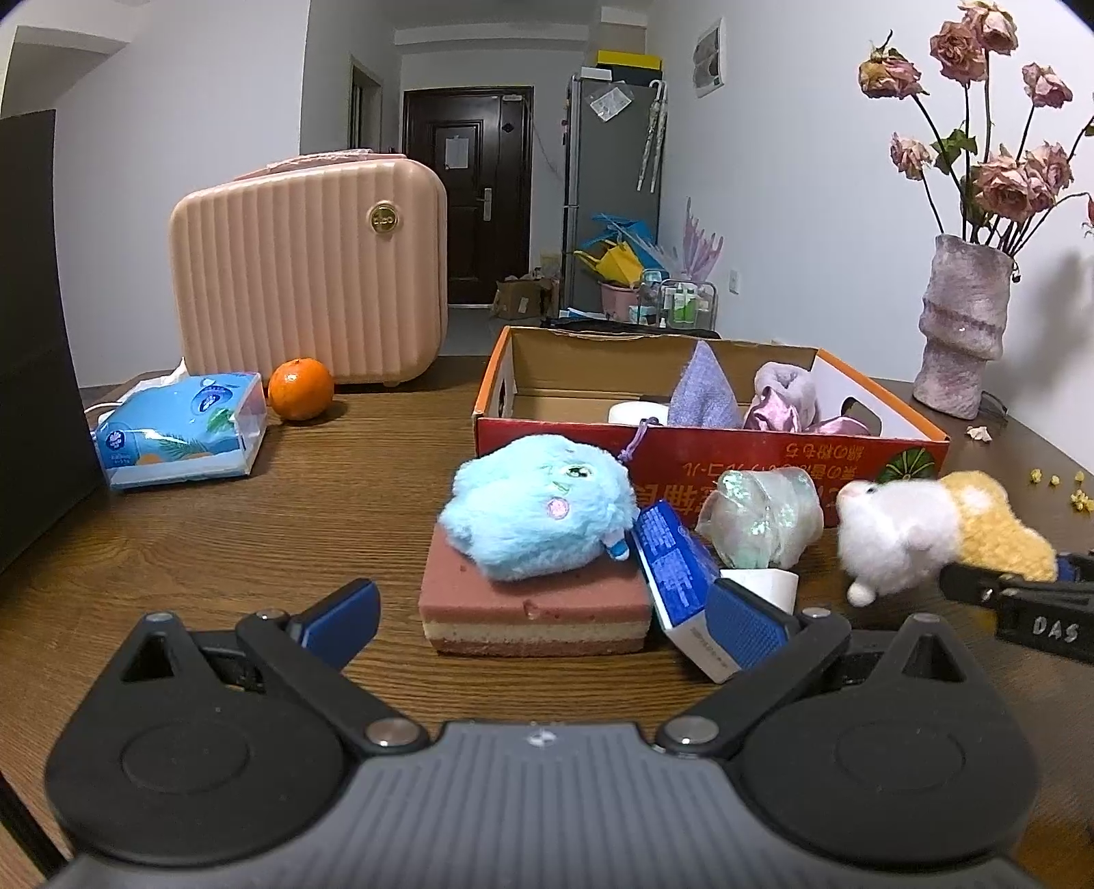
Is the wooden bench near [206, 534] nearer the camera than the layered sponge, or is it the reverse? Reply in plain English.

It's the layered sponge.

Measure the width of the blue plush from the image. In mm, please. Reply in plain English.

Something like 88 mm.

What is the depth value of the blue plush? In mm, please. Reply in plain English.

207 mm, roughly.

